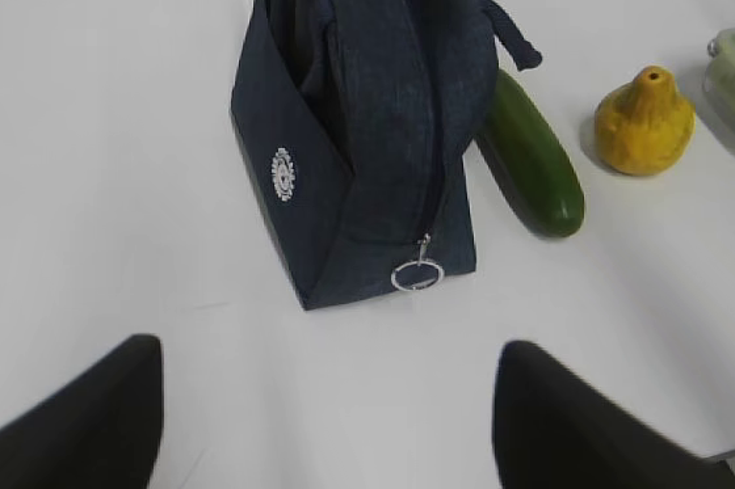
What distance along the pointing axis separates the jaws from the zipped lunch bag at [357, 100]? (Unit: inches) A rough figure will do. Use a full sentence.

Looking down the gripper's axis, the fingertips are behind the zipped lunch bag at [357, 100] by 8 in.

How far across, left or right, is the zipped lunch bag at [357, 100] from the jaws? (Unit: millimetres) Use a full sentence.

The left/right displacement of the zipped lunch bag at [357, 100] relative to the tool tip is 14 mm to the right.

